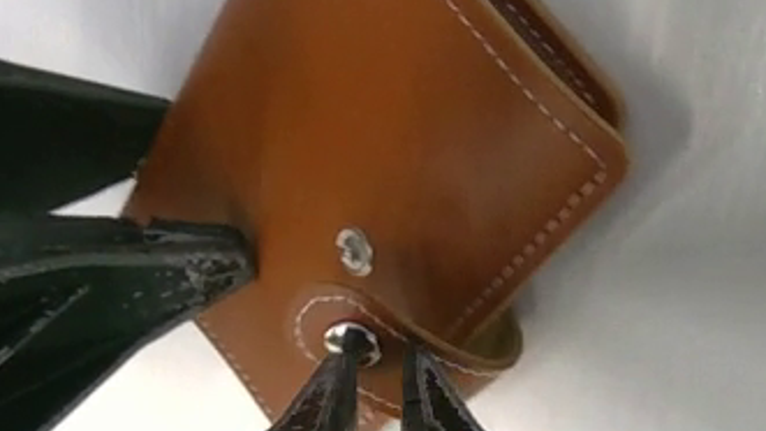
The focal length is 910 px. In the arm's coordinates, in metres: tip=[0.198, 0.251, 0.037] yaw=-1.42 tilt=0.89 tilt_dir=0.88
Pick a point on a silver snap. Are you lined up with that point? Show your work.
Silver snap: at (352, 244)
Where the gripper would land if it went straight down: (435, 344)
Error right in the picture ≈ -0.018 m
Error up in the picture ≈ 0.015 m
Picture right, in the arm's axes = (cos(yaw), sin(yaw)) = (cos(-1.42), sin(-1.42)) = (0.150, -0.989)
Picture up, in the arm's axes = (-sin(yaw), cos(yaw)) = (0.989, 0.150)
Move = error right × picture right + error up × picture up = -0.018 × (0.150, -0.989) + 0.015 × (0.989, 0.150) = (0.012, 0.020) m
New position = tip + move = (0.198, 0.251) + (0.012, 0.020) = (0.210, 0.271) m
Distance to move = √(0.012² + 0.020²) = 0.023 m
Lined up (within 0.02 m)? 0.023 ≥ 0.02, so no
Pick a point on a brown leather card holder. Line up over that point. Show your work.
Brown leather card holder: at (385, 93)
Where the gripper would land if it went straight down: (435, 344)
Error right in the picture ≈ -0.011 m
Error up in the picture ≈ 0.043 m
Picture right, in the arm's axes = (cos(yaw), sin(yaw)) = (cos(-1.42), sin(-1.42)) = (0.150, -0.989)
Picture up, in the arm's axes = (-sin(yaw), cos(yaw)) = (0.989, 0.150)
Move = error right × picture right + error up × picture up = -0.011 × (0.150, -0.989) + 0.043 × (0.989, 0.150) = (0.041, 0.017) m
New position = tip + move = (0.198, 0.251) + (0.041, 0.017) = (0.239, 0.268) m
Distance to move = √(0.041² + 0.017²) = 0.044 m
Already lined up (within 0.02 m)? 0.044 ≥ 0.02, so no
